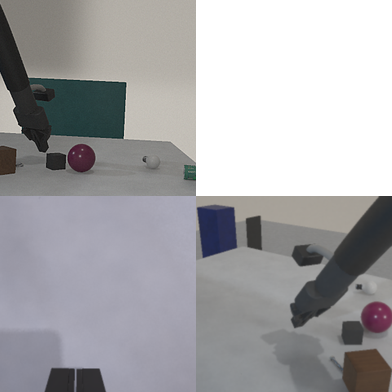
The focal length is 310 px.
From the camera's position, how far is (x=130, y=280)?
0.186m

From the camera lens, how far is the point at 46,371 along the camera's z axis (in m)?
0.162

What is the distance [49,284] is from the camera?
0.183 meters

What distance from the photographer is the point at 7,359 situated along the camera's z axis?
0.164m

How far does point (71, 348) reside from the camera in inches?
6.60

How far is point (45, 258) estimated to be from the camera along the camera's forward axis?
19.1 cm

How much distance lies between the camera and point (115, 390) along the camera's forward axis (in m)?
0.159

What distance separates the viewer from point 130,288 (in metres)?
0.184
